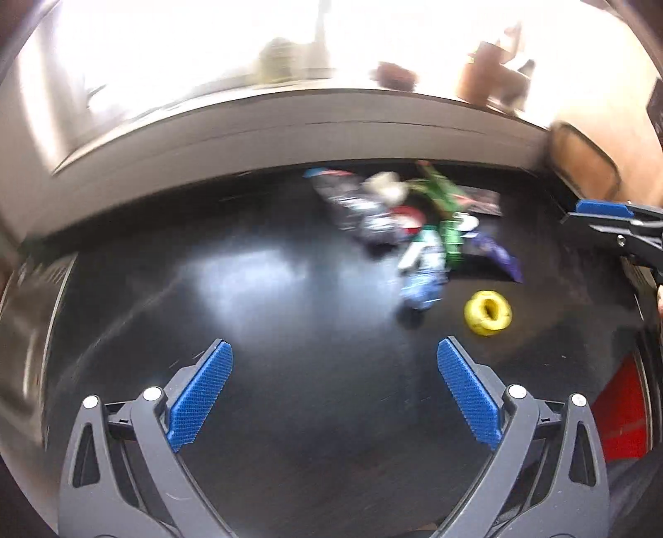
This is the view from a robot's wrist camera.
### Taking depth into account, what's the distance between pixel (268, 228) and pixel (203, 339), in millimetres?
182 mm

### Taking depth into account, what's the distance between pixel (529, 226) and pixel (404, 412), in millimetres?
437 mm

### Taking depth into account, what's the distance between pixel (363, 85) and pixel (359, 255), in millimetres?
264 mm

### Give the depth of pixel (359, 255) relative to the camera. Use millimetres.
331 mm

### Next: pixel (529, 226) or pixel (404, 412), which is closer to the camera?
Pixel (404, 412)

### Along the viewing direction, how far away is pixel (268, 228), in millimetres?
359 mm

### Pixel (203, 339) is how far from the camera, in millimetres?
251 mm

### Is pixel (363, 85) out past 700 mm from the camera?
No

